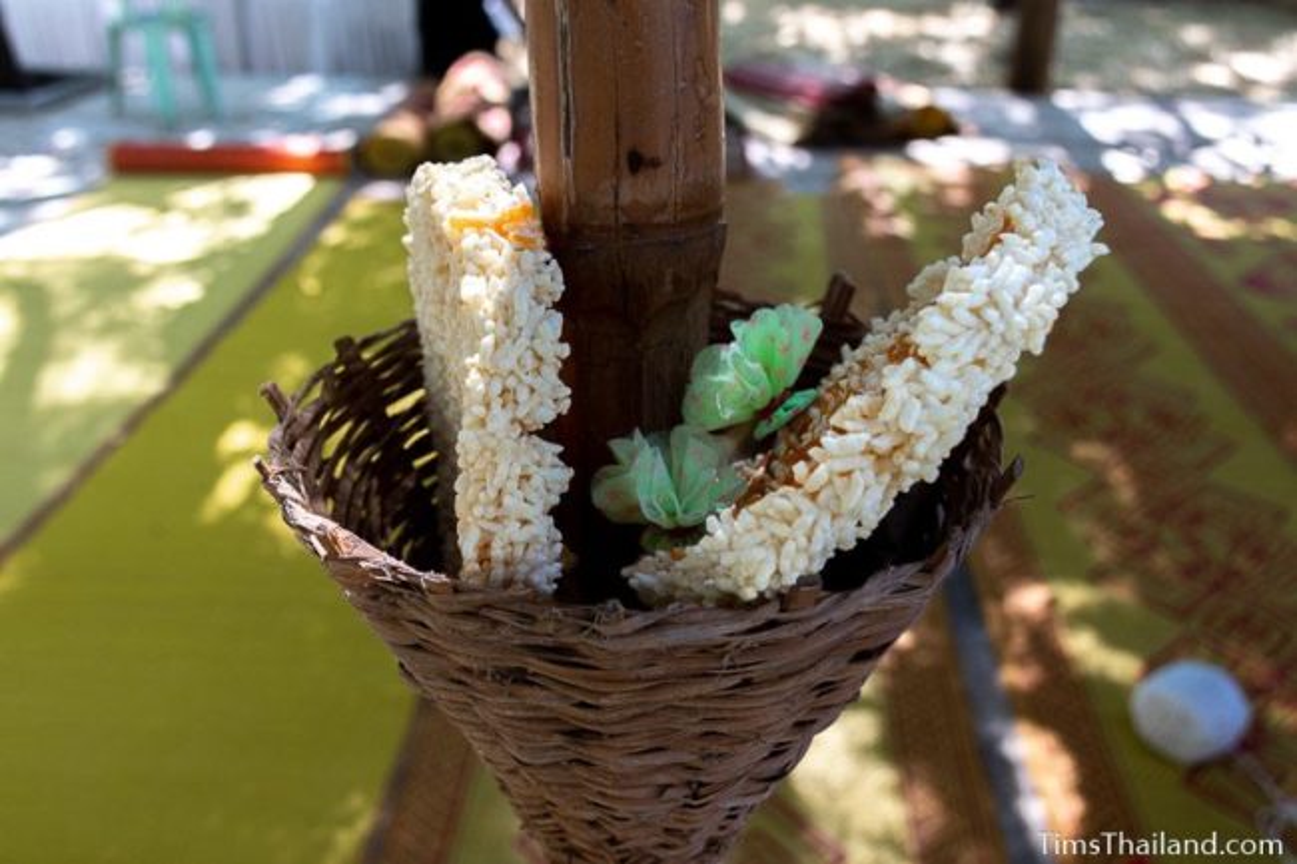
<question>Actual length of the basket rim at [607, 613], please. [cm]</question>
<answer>~11.9cm</answer>
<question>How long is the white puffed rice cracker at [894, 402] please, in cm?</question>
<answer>~9.4cm</answer>
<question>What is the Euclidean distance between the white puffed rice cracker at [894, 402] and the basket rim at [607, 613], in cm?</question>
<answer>~5.9cm</answer>
